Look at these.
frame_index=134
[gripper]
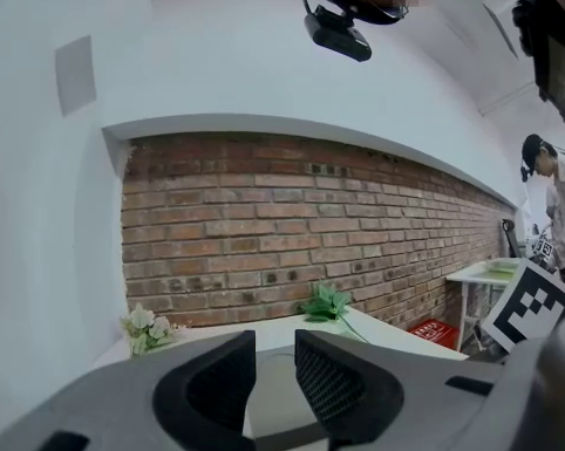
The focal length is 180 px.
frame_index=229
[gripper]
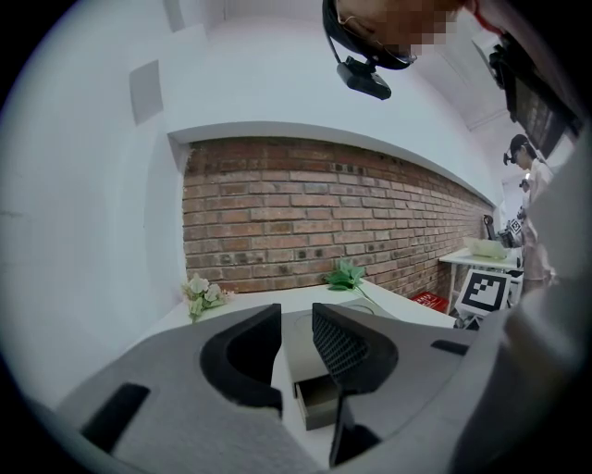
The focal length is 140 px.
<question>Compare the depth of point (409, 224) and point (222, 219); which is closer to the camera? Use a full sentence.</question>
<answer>When point (409, 224) and point (222, 219) are compared by distance to the camera, the closer is point (222, 219).</answer>
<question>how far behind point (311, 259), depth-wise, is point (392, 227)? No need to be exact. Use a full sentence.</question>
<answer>The camera's distance to point (392, 227) is greater than its distance to point (311, 259) by 104 mm.</answer>
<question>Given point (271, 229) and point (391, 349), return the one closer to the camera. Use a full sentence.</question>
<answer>Between point (271, 229) and point (391, 349), the one more in the foreground is point (391, 349).</answer>
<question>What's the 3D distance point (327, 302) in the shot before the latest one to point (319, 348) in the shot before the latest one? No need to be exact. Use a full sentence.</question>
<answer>The straight-line distance between point (327, 302) in the shot before the latest one and point (319, 348) in the shot before the latest one is 517 mm.</answer>
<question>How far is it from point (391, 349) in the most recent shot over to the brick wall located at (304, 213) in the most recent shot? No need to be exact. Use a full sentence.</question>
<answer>The vector from point (391, 349) in the most recent shot to the brick wall located at (304, 213) in the most recent shot has a length of 589 mm.</answer>
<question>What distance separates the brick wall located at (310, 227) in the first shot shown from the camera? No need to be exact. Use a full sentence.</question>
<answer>The distance from the camera to the brick wall located at (310, 227) in the first shot shown comes out to 665 mm.</answer>
